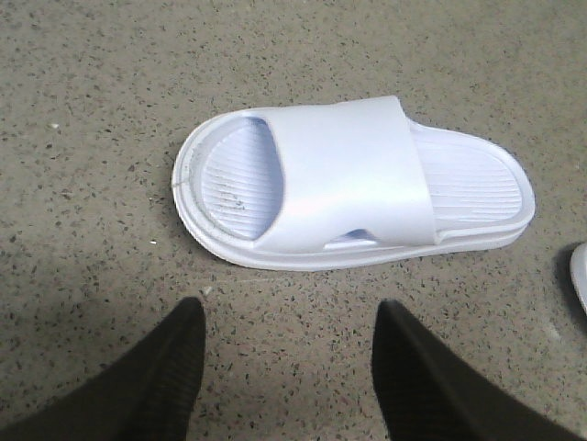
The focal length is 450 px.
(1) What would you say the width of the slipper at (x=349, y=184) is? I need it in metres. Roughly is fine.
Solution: 0.09
